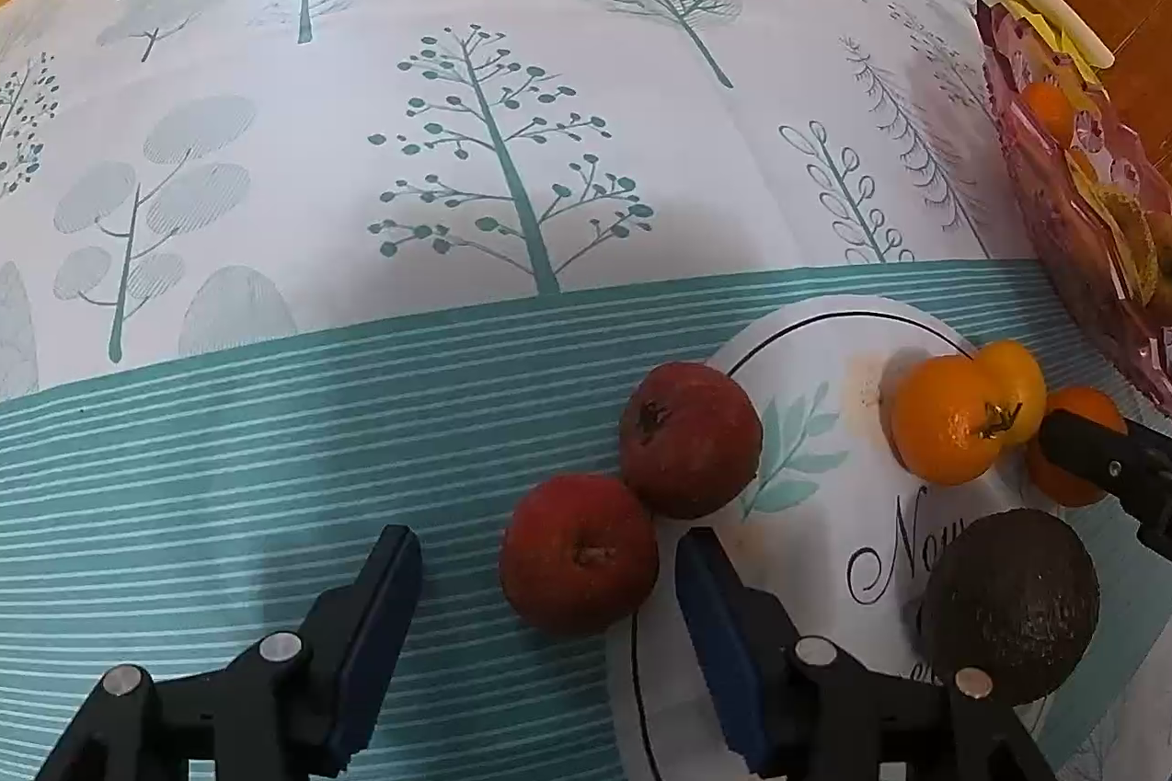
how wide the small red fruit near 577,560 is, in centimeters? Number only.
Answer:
3.1
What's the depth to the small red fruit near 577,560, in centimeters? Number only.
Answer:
10.4
